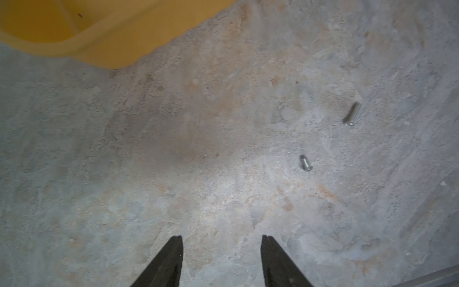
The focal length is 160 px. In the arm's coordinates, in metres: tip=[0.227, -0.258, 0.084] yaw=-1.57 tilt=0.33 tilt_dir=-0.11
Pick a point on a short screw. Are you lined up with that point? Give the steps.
Short screw: pixel (306, 163)
Going straight down, the gripper lands at: (221, 191)
Offset right in the image ≈ 0.084 m
Offset up in the image ≈ 0.030 m
Image right, in the arm's axes = (cos(yaw), sin(yaw)) = (cos(-1.57), sin(-1.57)) = (0.001, -1.000)
Image up, in the arm's axes = (-sin(yaw), cos(yaw)) = (1.000, 0.001)
Move = offset right · image right + offset up · image up = 0.084 · (0.001, -1.000) + 0.030 · (1.000, 0.001) = (0.030, -0.084) m
New position = tip + move = (0.227, -0.258) + (0.030, -0.084) = (0.257, -0.342) m
Distance to move = √(0.030² + (-0.084)²) = 0.089 m
Lined up (within 0.02 m)? 0.089 ≥ 0.02, so no
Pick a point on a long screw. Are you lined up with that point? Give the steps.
Long screw: pixel (352, 113)
Going straight down, the gripper lands at: (221, 191)
Offset right in the image ≈ 0.125 m
Offset up in the image ≈ 0.075 m
Image right, in the arm's axes = (cos(yaw), sin(yaw)) = (cos(-1.57), sin(-1.57)) = (0.001, -1.000)
Image up, in the arm's axes = (-sin(yaw), cos(yaw)) = (1.000, 0.001)
Move = offset right · image right + offset up · image up = 0.125 · (0.001, -1.000) + 0.075 · (1.000, 0.001) = (0.075, -0.125) m
New position = tip + move = (0.227, -0.258) + (0.075, -0.125) = (0.302, -0.383) m
Distance to move = √(0.075² + (-0.125)²) = 0.146 m
Lined up (within 0.02 m)? 0.146 ≥ 0.02, so no
